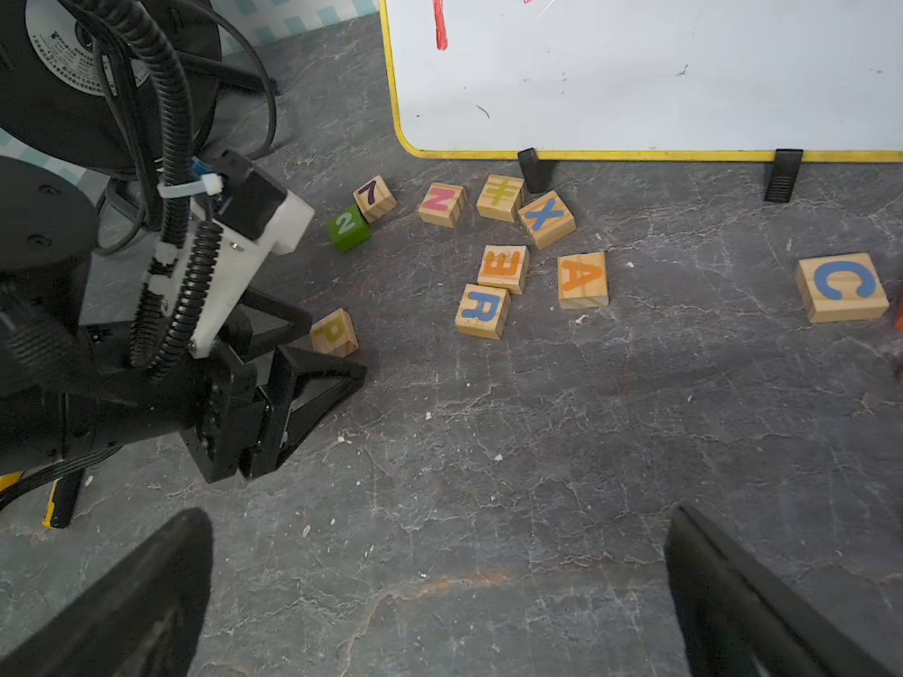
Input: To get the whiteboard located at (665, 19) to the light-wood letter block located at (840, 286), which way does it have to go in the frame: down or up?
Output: down
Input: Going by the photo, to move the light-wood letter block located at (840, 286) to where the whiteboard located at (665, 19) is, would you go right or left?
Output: left
